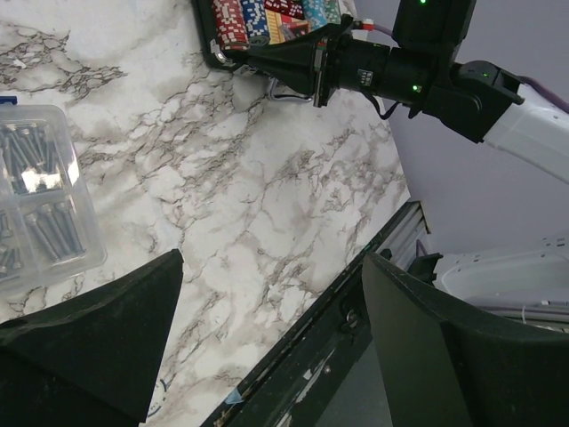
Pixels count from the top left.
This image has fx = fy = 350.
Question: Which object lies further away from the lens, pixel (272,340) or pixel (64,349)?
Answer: pixel (272,340)

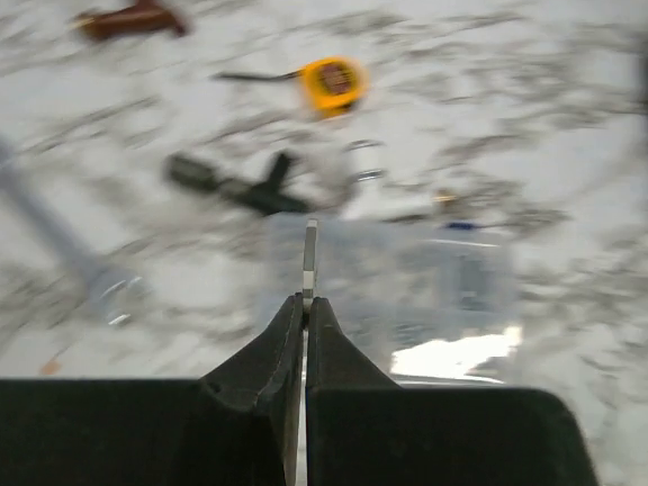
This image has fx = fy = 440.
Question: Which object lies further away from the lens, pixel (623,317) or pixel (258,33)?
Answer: pixel (258,33)

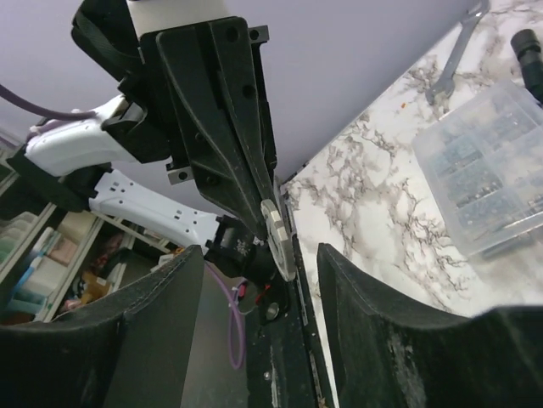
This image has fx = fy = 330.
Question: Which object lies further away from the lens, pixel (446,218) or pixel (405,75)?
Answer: pixel (405,75)

